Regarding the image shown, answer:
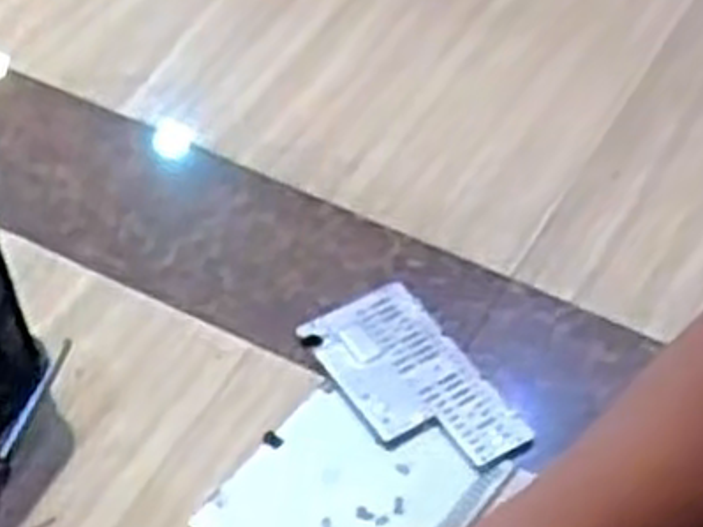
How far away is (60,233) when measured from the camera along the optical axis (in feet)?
3.641

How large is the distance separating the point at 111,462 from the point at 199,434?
2.66 inches

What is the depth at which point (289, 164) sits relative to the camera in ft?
3.958

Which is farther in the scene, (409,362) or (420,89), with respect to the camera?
(420,89)

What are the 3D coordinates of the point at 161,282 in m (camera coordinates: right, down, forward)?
(-0.151, 0.016, 1.084)

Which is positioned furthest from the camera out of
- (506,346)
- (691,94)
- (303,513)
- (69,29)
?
(69,29)

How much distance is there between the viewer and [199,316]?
1067mm

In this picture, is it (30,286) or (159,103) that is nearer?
(30,286)

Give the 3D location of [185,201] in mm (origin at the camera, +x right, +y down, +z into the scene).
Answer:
(-138, -51, 1142)

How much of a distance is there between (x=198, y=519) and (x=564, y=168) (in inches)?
18.98

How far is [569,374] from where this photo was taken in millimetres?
1030

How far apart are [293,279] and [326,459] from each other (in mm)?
185

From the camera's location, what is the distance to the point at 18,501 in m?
0.962

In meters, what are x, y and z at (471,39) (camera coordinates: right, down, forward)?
(0.117, -0.216, 1.323)

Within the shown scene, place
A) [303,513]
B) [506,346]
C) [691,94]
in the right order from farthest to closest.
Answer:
[691,94]
[506,346]
[303,513]

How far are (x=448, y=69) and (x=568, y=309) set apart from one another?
358mm

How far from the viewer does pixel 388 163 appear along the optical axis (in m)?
1.327

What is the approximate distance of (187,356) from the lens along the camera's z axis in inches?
40.86

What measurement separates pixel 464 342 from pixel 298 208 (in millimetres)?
211

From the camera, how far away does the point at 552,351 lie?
1.042 metres

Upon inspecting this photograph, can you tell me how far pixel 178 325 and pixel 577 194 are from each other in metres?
0.366

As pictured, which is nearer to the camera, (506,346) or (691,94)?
(506,346)

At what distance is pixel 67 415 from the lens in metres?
1.009
